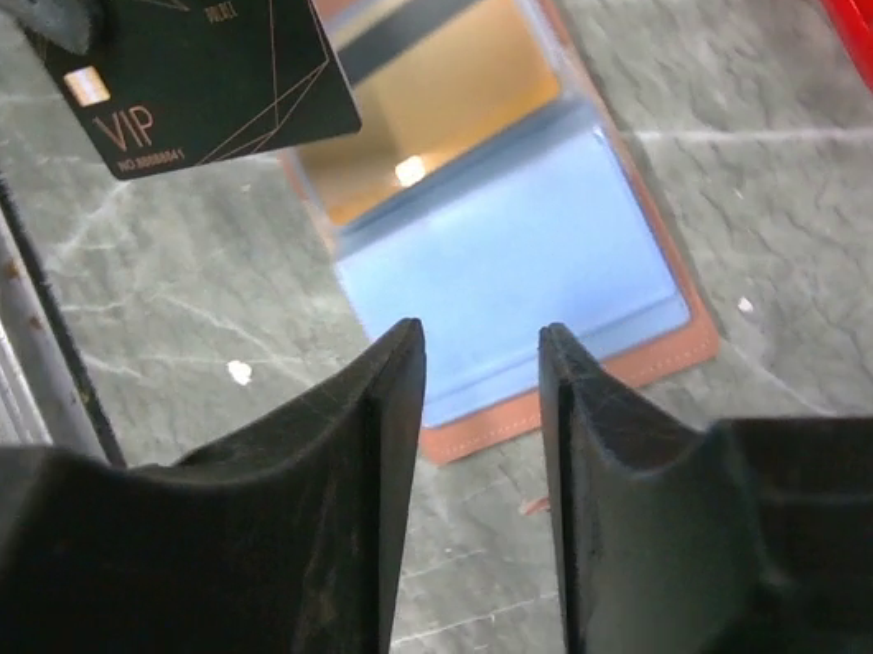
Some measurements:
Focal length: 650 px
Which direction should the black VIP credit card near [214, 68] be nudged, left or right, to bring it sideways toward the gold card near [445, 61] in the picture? Right.
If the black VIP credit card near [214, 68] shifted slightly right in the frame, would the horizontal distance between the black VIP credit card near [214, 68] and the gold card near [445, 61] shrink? Yes.
